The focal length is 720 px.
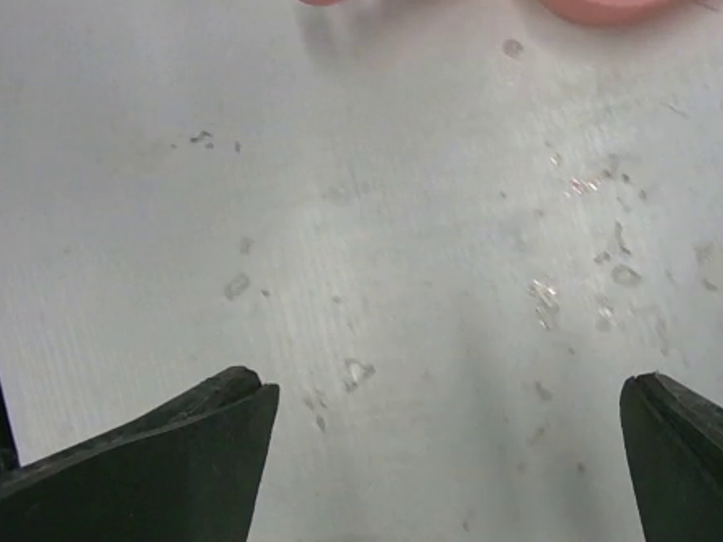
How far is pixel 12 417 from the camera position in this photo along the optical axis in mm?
313

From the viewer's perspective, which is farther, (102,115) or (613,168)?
(102,115)

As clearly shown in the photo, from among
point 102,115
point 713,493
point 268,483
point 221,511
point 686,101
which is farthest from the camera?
point 102,115

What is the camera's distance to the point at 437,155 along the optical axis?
28.2cm

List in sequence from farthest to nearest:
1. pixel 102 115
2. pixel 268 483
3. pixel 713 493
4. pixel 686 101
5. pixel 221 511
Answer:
pixel 102 115
pixel 268 483
pixel 686 101
pixel 221 511
pixel 713 493

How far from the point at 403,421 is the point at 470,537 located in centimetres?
5.3

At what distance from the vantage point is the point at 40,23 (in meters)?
0.32

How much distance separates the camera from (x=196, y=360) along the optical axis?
298 millimetres

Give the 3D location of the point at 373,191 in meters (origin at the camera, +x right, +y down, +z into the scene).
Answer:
(0.006, -0.031, 0.286)

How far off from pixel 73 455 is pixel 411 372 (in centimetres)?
19.2

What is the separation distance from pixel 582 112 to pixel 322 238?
4.47 inches

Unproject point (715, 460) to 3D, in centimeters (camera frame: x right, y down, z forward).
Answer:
(4.7, 2.5, 8.9)

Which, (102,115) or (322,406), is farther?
(102,115)

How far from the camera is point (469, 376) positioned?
0.28 metres

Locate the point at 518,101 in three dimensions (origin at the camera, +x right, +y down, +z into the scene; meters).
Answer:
(0.062, -0.067, 0.276)

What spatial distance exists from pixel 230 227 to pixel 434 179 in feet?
0.28

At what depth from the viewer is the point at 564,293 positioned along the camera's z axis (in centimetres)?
26.9

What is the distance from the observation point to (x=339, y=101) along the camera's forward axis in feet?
0.95

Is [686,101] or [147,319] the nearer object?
[686,101]

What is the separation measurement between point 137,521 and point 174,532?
0.01m

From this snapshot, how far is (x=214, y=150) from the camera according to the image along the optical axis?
301 mm

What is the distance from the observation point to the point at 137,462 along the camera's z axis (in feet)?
0.31

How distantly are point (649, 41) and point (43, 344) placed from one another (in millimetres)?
273
